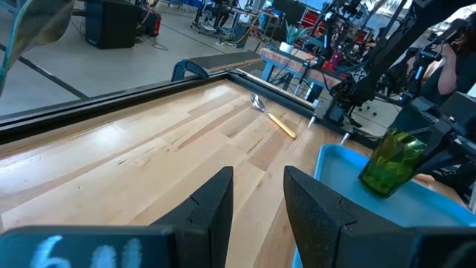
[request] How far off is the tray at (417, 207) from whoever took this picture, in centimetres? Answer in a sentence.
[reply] From the lens, the tray at (417, 207) is about 49.4 cm away.
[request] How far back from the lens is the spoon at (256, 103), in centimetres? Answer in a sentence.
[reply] The range from the camera to the spoon at (256, 103) is 68.5 cm.
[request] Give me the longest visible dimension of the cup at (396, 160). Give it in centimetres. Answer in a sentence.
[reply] End to end, the cup at (396, 160) spans about 12.8 cm.
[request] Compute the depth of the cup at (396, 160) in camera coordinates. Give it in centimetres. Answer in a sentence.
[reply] In this image, the depth of the cup at (396, 160) is roughly 42.4 cm.
